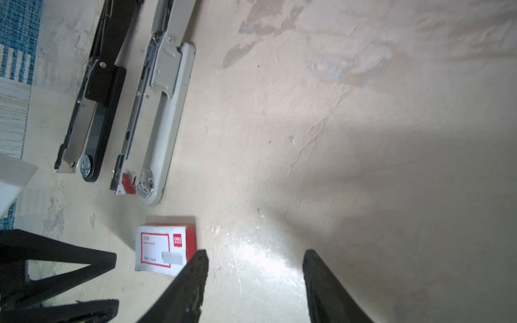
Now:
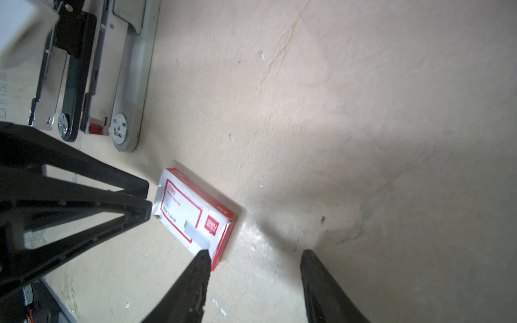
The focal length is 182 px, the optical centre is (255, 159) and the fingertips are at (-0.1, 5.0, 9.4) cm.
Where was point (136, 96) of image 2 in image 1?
[163, 155]
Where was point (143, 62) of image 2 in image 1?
[172, 125]
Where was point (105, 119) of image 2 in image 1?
[134, 178]
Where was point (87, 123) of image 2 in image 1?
[118, 184]
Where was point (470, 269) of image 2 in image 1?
out of view
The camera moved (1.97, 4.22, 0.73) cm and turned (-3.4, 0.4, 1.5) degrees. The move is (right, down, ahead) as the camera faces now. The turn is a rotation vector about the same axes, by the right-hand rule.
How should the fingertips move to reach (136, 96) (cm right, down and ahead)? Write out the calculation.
Match in image 1: (163, 155)
Lens distortion: small, but non-square pixels can throw off triangulation
Depth by eye ~ 16.6 cm
Right of the camera ~ -10.9 cm
Down from the camera ~ -5.4 cm
Offset = (right, down, depth) - fingertips = (-10.9, -5.4, 16.6) - (-0.1, 5.0, 9.4) = (-10.8, -10.4, 7.2) cm
Would the fingertips close on that exact spot? no
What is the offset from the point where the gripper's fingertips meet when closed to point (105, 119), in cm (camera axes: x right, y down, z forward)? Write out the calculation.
Match in image 1: (134, 178)
Lens distortion: small
Corrected for the turn = (134, 178) rotated by (3.4, -0.4, -1.5) degrees = (133, 170)
Shift in y = 170 - 119 = 51 px
Pixels from centre = 170 - 159 = 11 px
Depth = (focal length * move down - pixels from centre * move ahead) / shift = (182 * 4.22 - 11 * 0.73) / 51 = (768.04 - 8.03) / 51 = 760.01 / 51 = 14.9 cm
Right of the camera ~ -12.3 cm
Down from the camera ~ -3.1 cm
Offset = (right, down, depth) - fingertips = (-12.3, -3.1, 14.9) - (-0.1, 5.0, 9.4) = (-12.2, -8.1, 5.5) cm
Would the fingertips close on that exact spot? no
